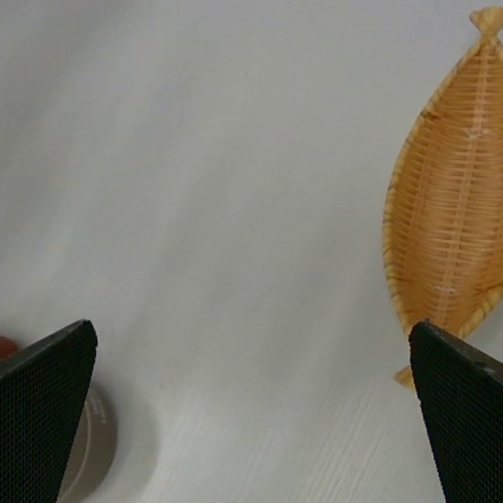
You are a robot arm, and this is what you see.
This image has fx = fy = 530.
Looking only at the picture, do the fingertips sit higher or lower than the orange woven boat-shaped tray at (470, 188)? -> The fingertips are lower in the picture.
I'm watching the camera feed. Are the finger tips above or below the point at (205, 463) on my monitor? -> The finger tips appear above the point at (205, 463) in the photo.
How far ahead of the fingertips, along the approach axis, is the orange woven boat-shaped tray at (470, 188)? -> Close to 21.6 cm.
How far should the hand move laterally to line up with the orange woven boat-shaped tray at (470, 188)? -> Roughly 16.3 cm to the right for the orange woven boat-shaped tray at (470, 188).
